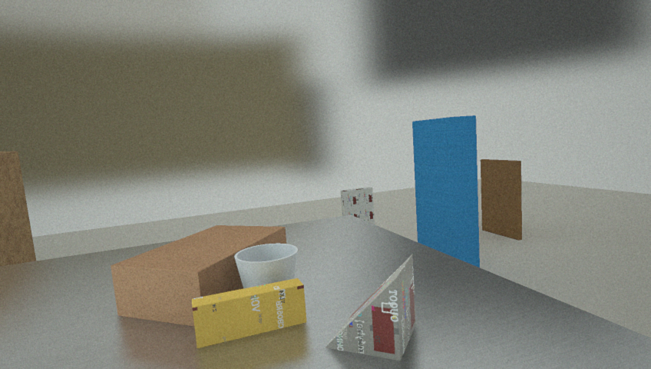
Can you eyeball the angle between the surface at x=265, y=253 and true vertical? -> 10°
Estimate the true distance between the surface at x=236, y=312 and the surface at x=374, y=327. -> 166 millimeters
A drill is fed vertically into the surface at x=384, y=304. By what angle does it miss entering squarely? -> 90°
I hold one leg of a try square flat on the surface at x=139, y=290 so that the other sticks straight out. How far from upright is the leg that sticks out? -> 90°
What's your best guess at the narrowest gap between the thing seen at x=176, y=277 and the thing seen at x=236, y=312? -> 23 millimeters
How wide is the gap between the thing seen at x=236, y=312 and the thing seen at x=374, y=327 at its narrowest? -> 46 millimeters
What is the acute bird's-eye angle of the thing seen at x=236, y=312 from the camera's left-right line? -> 20°
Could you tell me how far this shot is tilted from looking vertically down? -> 83°
